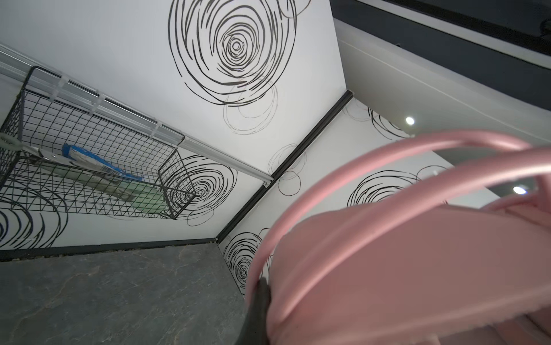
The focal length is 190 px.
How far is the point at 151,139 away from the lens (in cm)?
45.4

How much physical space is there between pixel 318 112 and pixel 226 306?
837mm

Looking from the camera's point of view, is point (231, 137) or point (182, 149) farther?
point (231, 137)

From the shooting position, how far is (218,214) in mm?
910

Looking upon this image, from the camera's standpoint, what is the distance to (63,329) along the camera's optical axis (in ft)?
1.365

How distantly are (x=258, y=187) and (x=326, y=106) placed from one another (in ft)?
1.562

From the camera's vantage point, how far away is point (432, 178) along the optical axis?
60 mm

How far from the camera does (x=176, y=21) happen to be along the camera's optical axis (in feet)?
1.218

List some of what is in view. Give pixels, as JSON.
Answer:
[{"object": "pink bag", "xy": [387, 254]}]

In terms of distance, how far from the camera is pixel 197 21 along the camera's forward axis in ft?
1.282

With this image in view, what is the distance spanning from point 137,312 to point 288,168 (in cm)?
73.0

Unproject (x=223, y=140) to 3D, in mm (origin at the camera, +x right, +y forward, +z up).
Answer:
(-167, 635, 107)

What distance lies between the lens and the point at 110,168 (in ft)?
1.184

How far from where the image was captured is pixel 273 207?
0.945 metres

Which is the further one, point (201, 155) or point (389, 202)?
point (201, 155)

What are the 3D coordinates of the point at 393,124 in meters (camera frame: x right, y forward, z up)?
(0.485, 0.775, 0.191)

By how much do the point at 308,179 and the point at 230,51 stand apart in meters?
0.585
